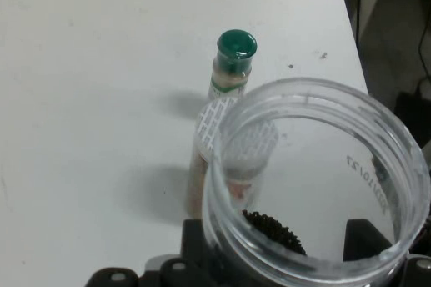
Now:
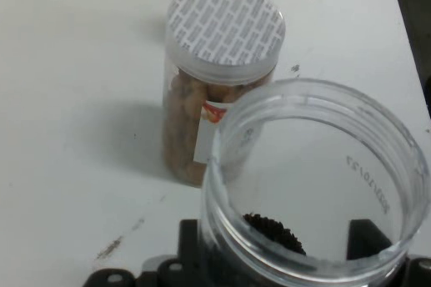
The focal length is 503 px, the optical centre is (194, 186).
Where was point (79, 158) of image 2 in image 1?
[126, 213]
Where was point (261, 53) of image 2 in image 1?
[261, 150]
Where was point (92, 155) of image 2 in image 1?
[135, 210]
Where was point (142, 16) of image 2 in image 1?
[162, 92]
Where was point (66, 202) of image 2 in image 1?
[120, 248]
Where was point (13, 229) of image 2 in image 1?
[84, 271]
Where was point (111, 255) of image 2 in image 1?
hidden
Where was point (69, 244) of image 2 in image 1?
hidden
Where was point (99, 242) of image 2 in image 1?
hidden
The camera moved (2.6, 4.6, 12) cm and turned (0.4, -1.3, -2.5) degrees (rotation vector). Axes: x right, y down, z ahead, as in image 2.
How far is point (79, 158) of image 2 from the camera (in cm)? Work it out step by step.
Match in image 1: (126, 213)
Lens distortion: small
With the camera's turn undone = (126, 213) rotated by (-0.4, 1.3, 2.5) degrees = (136, 214)
Shift in x = 136 - 79 = 57 px
Pixels from centre = 136 - 194 = -58 px
Depth = (focal length * move right - pixels from centre * move ahead) / shift = (503 * 2.6 - (-58) * 12) / 57 = (1307.8 - (-696)) / 57 = 2003.8 / 57 = 35.2 cm
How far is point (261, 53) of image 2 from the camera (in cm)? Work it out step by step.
Match in image 1: (261, 150)
Lens distortion: small
With the camera's turn undone = (261, 150) rotated by (-0.4, 1.3, 2.5) degrees = (274, 157)
Shift in y = 157 - 53 = 104 px
Pixels from centre = 157 - 186 = -29 px
Depth = (focal length * move down - pixels from centre * move ahead) / shift = (503 * 4.6 - (-29) * 12) / 104 = (2313.8 - (-348)) / 104 = 2661.8 / 104 = 25.6 cm
